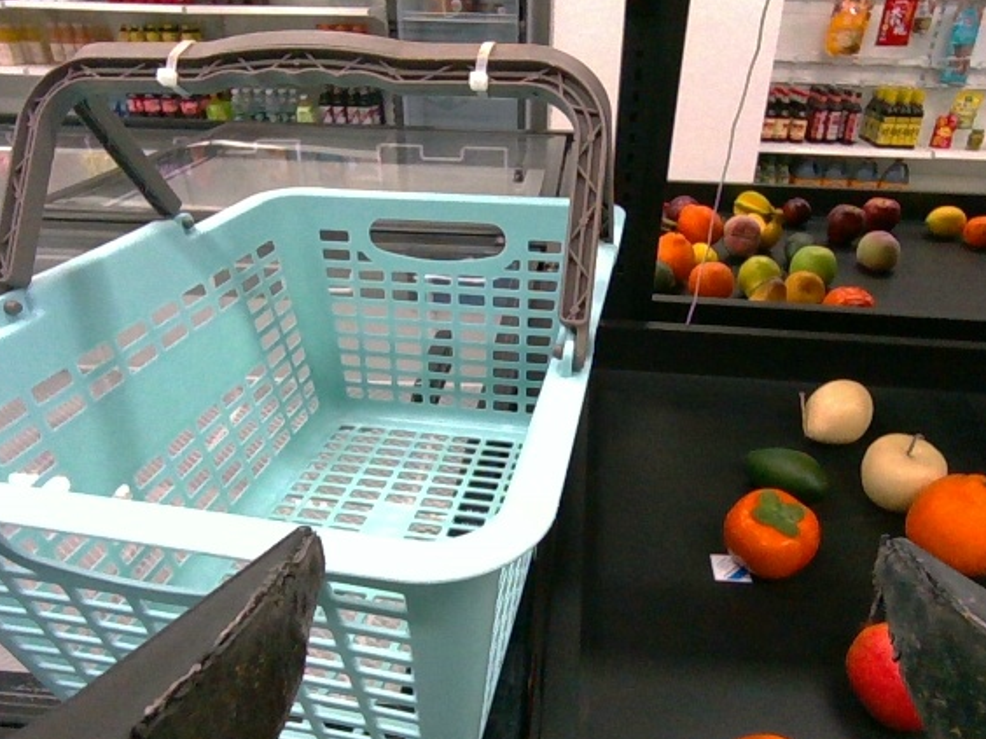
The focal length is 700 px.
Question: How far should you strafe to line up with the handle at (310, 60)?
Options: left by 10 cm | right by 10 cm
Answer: left by 10 cm

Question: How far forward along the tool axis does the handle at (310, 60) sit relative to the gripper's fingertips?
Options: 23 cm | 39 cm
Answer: 23 cm

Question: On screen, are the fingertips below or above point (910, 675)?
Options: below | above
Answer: above

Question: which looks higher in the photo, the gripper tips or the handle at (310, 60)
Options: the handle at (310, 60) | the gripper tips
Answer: the handle at (310, 60)

